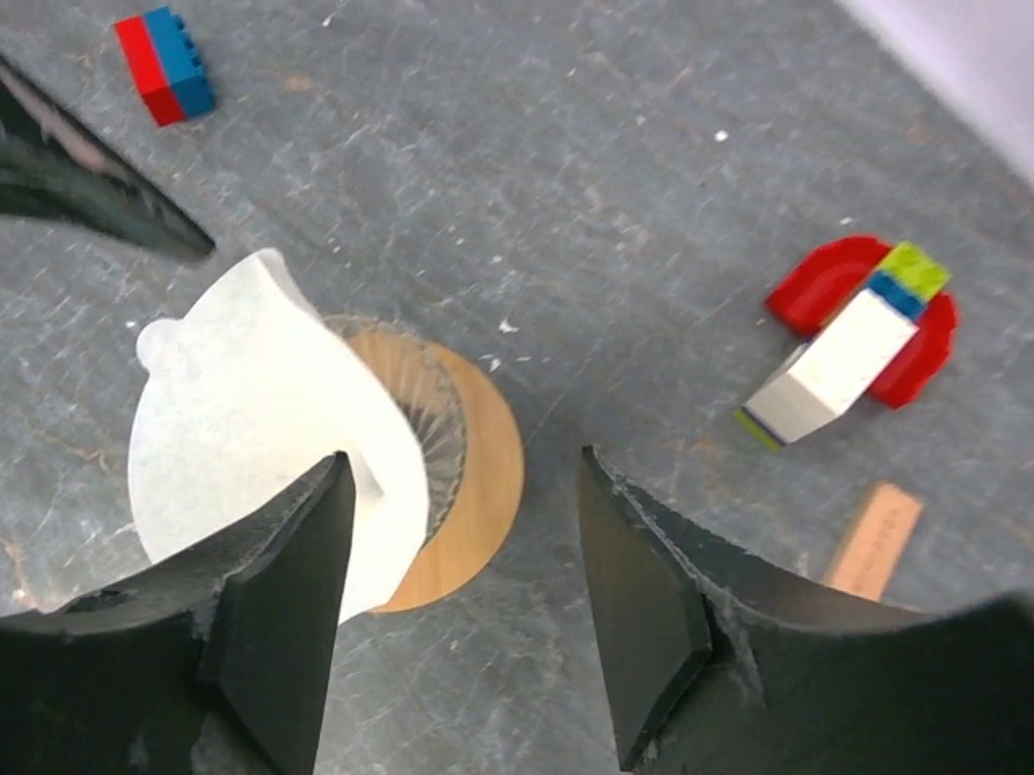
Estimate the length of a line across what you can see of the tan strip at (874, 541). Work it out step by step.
Real span: about 3.0 cm
Edge pixels: (849, 529), (901, 555)
Span in pixels = sqrt((901 - 849)^2 + (555 - 529)^2) = 58 px
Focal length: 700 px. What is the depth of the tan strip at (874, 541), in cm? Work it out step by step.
Depth = focal length * real span / span in pixels = 700 * 3.0 / 58 = 36.2 cm
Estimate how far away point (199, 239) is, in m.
0.151
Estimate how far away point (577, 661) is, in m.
0.364
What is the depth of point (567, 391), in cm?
41.1
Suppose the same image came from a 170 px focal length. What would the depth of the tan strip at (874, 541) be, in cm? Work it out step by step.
Depth = focal length * real span / span in pixels = 170 * 3.0 / 58 = 8.8 cm
